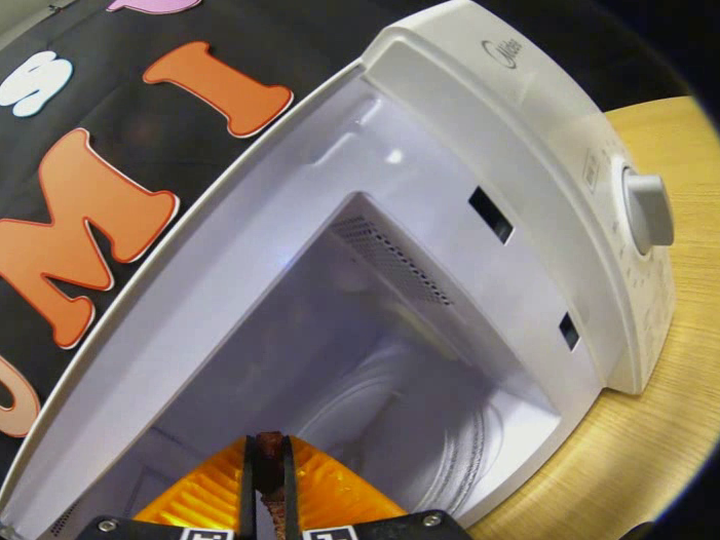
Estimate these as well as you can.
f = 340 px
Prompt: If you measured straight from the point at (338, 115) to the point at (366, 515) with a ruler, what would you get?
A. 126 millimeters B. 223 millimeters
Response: A

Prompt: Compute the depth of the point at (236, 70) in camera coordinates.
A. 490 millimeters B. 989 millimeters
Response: A

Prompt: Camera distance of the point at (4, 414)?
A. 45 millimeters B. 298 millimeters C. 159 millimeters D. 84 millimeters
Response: B

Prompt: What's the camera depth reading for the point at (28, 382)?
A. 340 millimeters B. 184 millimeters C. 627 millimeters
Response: A

